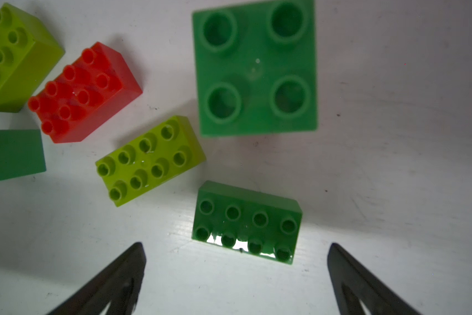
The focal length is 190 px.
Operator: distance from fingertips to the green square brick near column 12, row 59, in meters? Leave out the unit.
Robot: 0.184
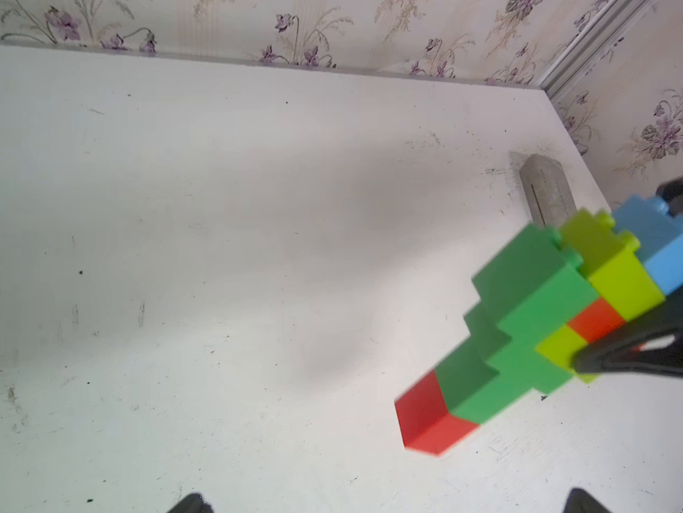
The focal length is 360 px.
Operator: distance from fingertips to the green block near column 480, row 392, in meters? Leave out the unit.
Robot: 0.110
